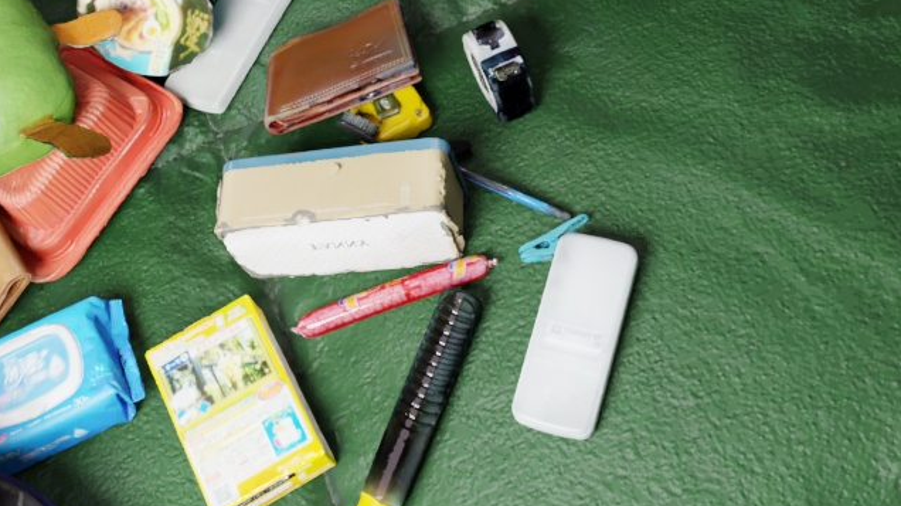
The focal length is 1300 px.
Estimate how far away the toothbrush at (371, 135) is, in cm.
94.3
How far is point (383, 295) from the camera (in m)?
0.908
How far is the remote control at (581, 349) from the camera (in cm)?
85.9
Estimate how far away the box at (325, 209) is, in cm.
92.2
